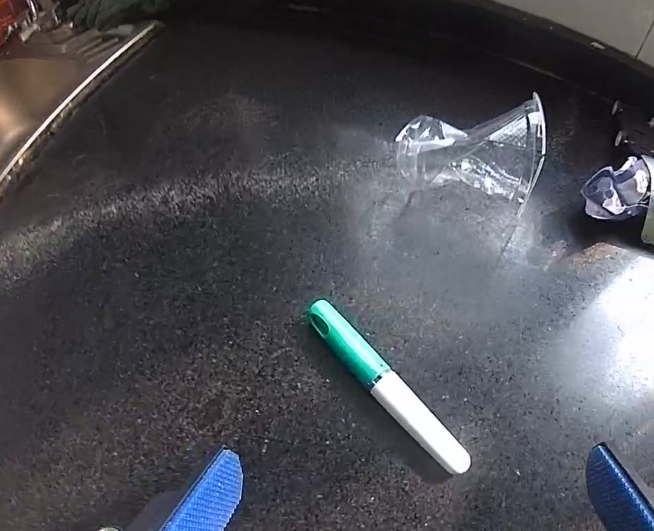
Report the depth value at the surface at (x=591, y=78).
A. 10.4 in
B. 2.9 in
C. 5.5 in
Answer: A
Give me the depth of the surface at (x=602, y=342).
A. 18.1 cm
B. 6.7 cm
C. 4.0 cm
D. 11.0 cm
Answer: A
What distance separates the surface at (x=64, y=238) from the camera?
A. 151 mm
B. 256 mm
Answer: B
